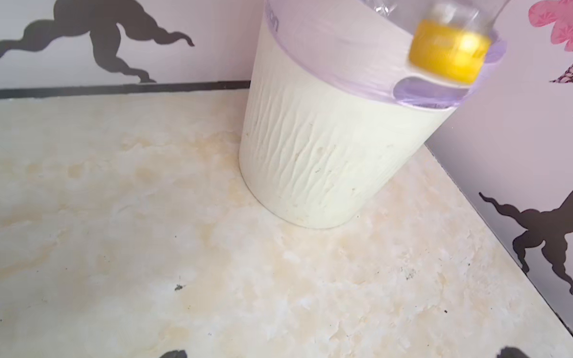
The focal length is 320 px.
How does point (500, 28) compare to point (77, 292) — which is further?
point (500, 28)

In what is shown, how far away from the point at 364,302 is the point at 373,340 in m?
0.047

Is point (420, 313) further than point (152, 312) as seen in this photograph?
Yes

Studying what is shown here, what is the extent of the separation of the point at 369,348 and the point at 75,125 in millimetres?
461

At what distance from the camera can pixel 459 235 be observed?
57.1cm

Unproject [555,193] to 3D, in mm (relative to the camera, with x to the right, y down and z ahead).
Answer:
(530, 27, 555)

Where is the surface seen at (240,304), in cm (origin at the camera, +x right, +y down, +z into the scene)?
(-5.0, 13.8, 38.7)

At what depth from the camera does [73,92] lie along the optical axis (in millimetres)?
502

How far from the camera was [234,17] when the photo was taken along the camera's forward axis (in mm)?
566

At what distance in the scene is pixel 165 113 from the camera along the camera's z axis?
522 mm

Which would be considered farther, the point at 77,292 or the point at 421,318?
the point at 421,318

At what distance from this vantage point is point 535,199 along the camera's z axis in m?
0.589

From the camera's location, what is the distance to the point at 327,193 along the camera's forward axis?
40.9 centimetres

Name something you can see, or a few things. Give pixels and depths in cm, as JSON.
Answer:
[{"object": "desk", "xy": [73, 221], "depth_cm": 39.1}]

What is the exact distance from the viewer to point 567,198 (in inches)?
21.21

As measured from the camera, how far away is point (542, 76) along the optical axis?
54.4cm

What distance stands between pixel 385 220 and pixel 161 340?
36.5 centimetres

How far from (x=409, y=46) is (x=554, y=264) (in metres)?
0.616
